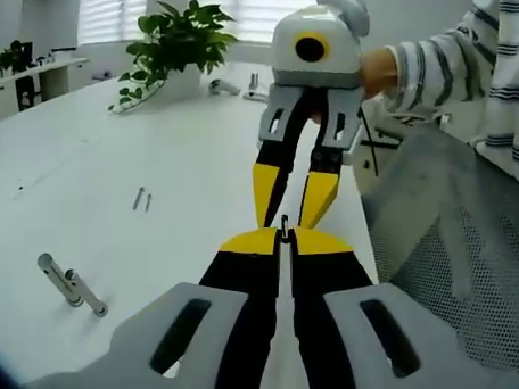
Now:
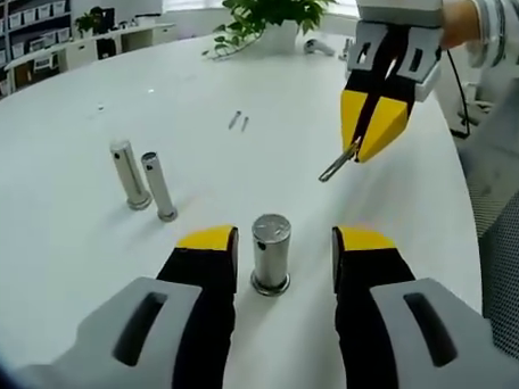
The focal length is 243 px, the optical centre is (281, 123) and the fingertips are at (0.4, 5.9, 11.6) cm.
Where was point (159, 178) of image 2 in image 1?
[82, 289]
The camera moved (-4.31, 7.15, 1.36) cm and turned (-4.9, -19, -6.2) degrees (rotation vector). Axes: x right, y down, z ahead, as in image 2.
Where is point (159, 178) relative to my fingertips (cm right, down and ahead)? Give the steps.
Same point in image 1: (82, 289)
Lens distortion: too large to triangulate
Estimated depth ≈ 16.3 cm
Right of the camera ≈ -9.2 cm
Down from the camera ≈ 4.1 cm
From the fingertips = (right, down, depth) − fingertips = (-9.2, 4.1, 16.3) − (0.4, 5.9, 11.6) = (-9.6, -1.8, 4.7) cm
Between the fingers? no
